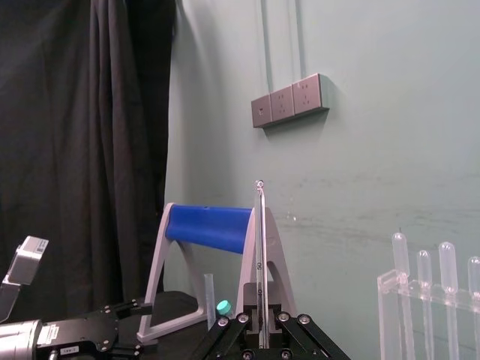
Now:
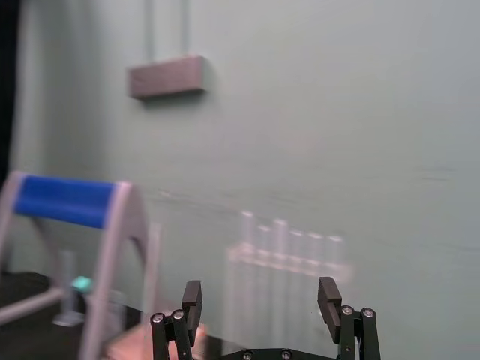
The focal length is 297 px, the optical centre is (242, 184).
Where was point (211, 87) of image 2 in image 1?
[333, 104]
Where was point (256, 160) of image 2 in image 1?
[392, 175]
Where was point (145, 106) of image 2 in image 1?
[266, 134]
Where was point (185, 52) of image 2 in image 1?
[303, 74]
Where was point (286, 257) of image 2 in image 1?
[459, 292]
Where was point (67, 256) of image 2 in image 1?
[209, 279]
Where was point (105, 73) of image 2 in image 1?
[230, 109]
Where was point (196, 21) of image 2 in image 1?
[312, 42]
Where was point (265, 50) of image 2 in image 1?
[393, 53]
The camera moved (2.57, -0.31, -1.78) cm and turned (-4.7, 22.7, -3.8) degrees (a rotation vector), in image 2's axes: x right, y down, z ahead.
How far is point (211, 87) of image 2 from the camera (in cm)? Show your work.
Match in image 1: (333, 104)
Lens distortion: small
Corrected for the turn = (333, 104) rotated by (4.7, -22.7, 3.8) degrees = (219, 83)
Disparity in x = 219 - 211 = 8 px, too small to triangulate
Depth ≈ 78.6 cm
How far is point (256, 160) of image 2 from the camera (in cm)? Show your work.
Match in image 1: (392, 175)
Lens distortion: small
Corrected for the turn = (392, 175) rotated by (4.7, -22.7, 3.8) degrees = (265, 158)
Disparity in x = 265 - 256 = 9 px, too small to triangulate
Depth ≈ 74.2 cm
